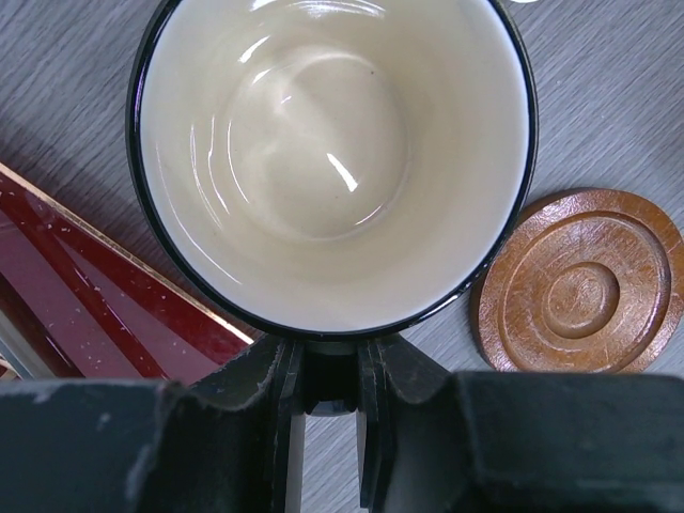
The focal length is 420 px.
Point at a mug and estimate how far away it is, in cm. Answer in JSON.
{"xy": [333, 152], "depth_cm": 12.6}
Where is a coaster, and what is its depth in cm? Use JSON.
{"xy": [580, 294], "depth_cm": 20.6}
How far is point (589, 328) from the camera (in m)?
0.211
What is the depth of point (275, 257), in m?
0.110
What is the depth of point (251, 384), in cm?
7.4
